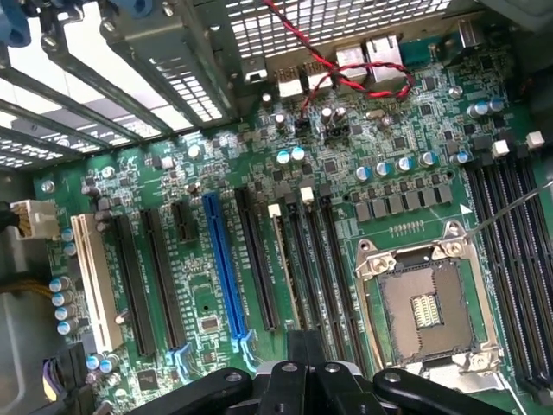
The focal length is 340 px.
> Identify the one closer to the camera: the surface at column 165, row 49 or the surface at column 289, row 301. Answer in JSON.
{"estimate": "surface at column 165, row 49"}
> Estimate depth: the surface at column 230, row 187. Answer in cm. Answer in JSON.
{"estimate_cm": 21.9}
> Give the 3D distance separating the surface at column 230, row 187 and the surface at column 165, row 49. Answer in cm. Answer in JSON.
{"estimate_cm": 10.7}
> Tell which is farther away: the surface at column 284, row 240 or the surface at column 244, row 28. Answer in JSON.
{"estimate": "surface at column 284, row 240"}
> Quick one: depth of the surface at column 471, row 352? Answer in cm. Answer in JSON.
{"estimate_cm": 20.8}
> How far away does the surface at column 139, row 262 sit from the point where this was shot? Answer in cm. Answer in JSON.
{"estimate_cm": 22.0}
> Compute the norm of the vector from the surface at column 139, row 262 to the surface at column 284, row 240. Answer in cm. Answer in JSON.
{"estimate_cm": 9.5}
